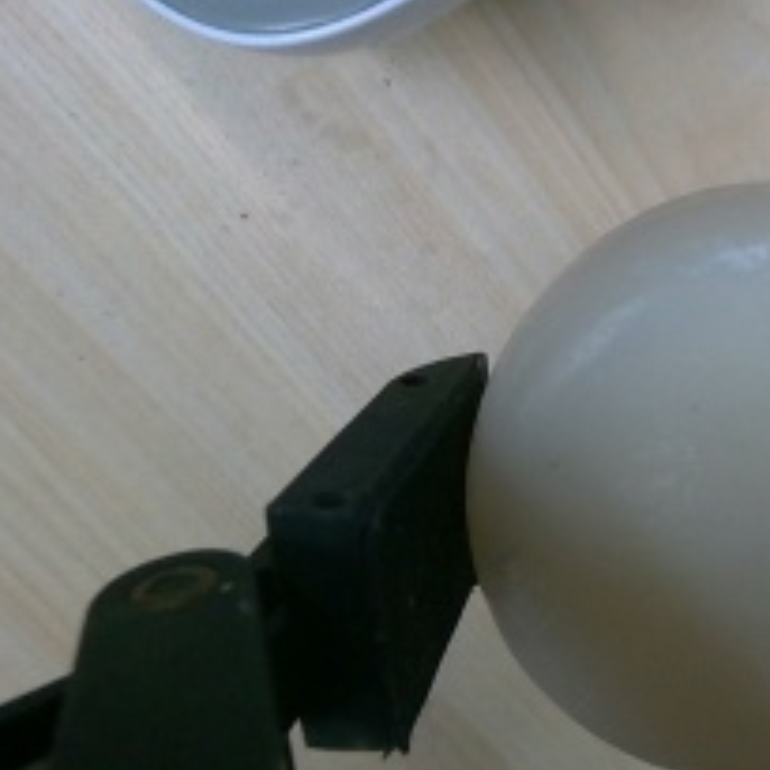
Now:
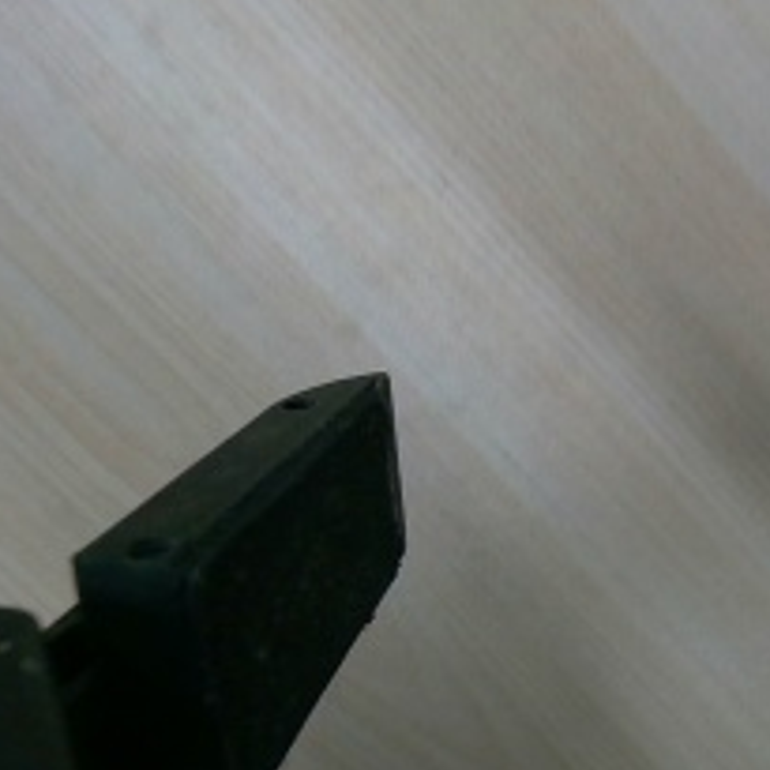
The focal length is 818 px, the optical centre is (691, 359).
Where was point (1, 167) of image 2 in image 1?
[104, 521]
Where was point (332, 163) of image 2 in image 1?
hidden
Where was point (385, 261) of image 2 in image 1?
hidden
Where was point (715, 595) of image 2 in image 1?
out of view
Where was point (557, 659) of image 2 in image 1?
out of view
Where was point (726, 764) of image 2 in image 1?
out of view
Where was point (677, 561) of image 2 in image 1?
out of view
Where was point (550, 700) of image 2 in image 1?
out of view
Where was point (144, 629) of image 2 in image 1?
on the gripper
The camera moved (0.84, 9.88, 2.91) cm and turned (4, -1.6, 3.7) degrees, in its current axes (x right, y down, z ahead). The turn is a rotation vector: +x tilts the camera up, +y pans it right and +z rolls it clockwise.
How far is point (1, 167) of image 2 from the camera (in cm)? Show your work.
Same point in image 1: (104, 521)
Lens distortion: small
With the camera's turn undone = (104, 521) rotated by (-4, 1.6, -3.7) degrees = (141, 615)
Parallax in y = 615 - 167 = 448 px
Pixels from centre = 615 - 359 = 256 px
Depth = (focal length × move down - pixels from centre × move ahead) / parallax = (818 × 9.88 - 256 × 2.91) / 448 = (8081.84 - 744.96) / 448 = 7336.88 / 448 = 16.4 cm
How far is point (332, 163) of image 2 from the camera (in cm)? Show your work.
Same point in image 1: hidden, so can't triangulate
Depth ≈ 16.5 cm
